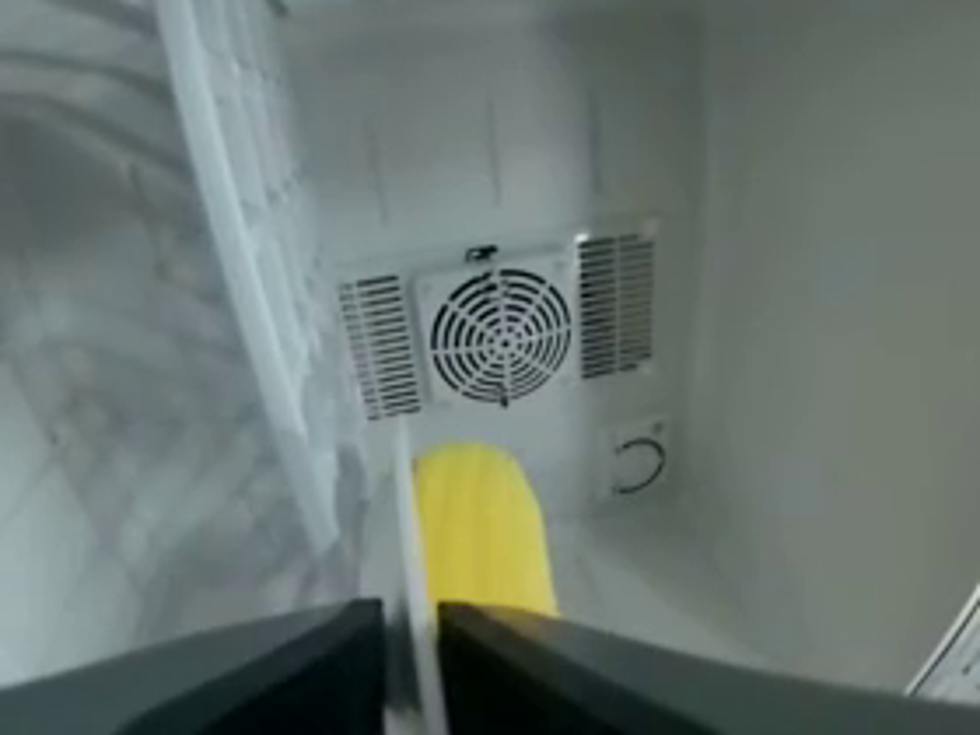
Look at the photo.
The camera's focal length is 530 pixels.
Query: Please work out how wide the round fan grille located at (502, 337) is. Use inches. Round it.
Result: ~3 inches
